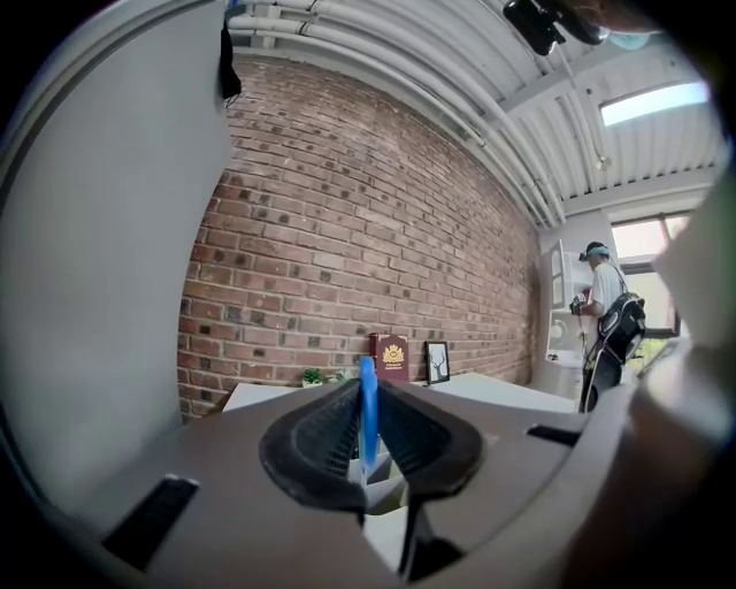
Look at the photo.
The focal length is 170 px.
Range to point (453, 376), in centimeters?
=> Looks like 86.5 centimeters.
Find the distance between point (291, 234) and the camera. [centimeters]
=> 57.5 centimeters or so.
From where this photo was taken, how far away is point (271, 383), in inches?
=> 20.5 inches, roughly.
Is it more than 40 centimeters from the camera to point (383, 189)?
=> yes
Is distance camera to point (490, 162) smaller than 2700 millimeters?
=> yes
